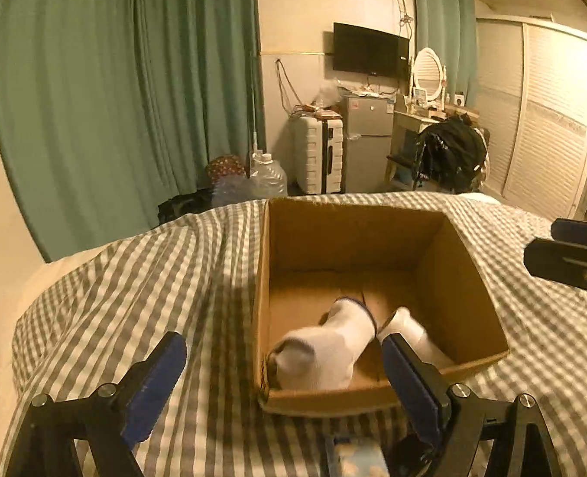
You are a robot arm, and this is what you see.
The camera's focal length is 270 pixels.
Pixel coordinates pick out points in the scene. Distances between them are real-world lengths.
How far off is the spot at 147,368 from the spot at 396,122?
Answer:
around 216.5 centimeters
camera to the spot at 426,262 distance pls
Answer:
around 31.2 centimeters
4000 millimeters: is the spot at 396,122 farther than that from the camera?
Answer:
nope
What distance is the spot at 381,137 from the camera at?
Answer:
around 172.2 centimeters
